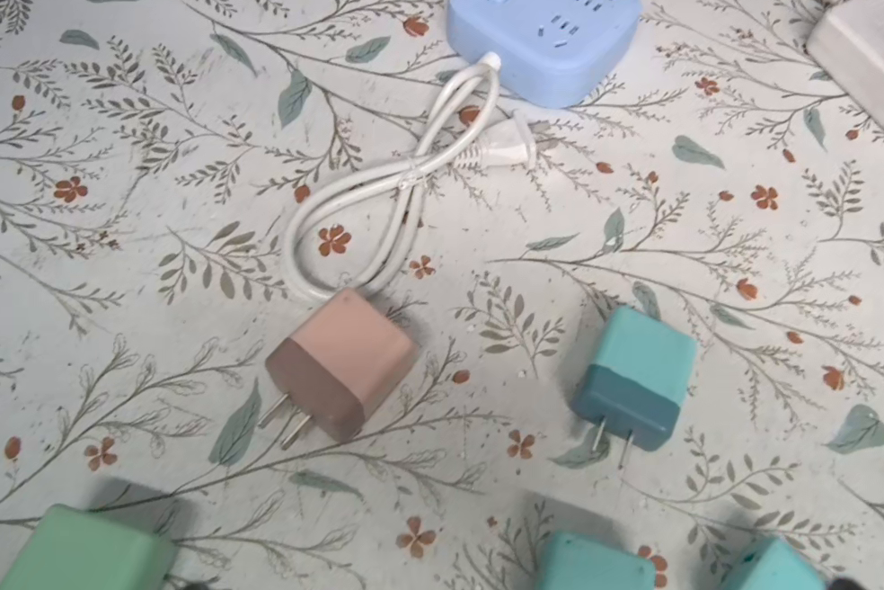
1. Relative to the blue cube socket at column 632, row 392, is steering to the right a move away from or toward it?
toward
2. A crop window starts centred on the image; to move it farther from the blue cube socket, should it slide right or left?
left
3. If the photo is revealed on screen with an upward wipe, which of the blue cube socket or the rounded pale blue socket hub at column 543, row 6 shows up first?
the blue cube socket
